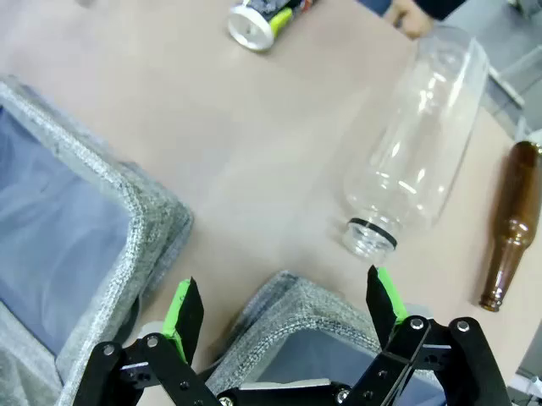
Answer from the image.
Q1. Need to know if point (x=487, y=382) is further from the camera than point (x=456, y=263). Return a boolean.
A1. False

Q2. Point (x=437, y=197) nearer to the lens than point (x=164, y=222)? Return a boolean.
A2. False

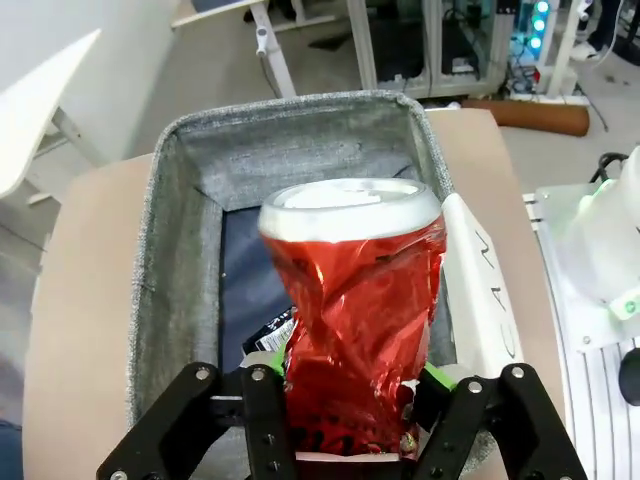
Q3. Need to know if the red can seen at (x=352, y=311) is further from the camera than the CAN basket seen at (x=180, y=250). Return a boolean.
A3. False

Q4. Point (x=388, y=34) nearer to the lens than point (x=479, y=163)? Return a boolean.
A4. False

